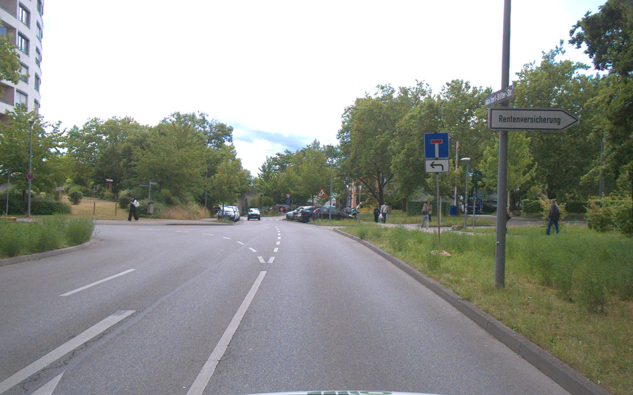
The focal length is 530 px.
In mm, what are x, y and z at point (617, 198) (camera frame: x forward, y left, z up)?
(24173, -13458, -195)

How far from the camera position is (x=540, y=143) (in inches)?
1714

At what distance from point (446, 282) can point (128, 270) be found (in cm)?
646

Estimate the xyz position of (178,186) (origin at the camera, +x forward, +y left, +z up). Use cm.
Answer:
(4453, 1199, 66)

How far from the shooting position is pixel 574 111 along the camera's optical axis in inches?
341

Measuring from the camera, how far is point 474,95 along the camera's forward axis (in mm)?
53445

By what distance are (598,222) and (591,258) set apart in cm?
1790

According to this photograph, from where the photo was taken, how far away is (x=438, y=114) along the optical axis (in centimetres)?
5174

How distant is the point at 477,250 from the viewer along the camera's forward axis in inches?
532

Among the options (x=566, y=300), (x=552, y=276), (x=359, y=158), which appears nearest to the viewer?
(x=566, y=300)

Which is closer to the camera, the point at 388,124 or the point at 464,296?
the point at 464,296

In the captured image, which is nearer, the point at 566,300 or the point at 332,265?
the point at 566,300

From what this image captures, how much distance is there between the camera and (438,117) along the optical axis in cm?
5187

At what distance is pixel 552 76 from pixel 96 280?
137ft

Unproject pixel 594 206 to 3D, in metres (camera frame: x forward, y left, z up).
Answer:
(26.47, -13.55, -0.59)

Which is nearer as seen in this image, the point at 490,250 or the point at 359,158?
the point at 490,250

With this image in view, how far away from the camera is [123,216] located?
40.3 meters

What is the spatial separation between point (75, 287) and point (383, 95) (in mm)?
64523

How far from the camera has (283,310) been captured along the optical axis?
7.30m

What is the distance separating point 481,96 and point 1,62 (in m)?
43.8

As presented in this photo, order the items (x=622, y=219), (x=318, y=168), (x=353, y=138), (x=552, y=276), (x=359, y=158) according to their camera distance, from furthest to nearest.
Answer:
(x=359, y=158) → (x=353, y=138) → (x=318, y=168) → (x=622, y=219) → (x=552, y=276)

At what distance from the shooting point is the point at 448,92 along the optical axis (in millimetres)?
57143

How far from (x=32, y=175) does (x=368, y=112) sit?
145ft
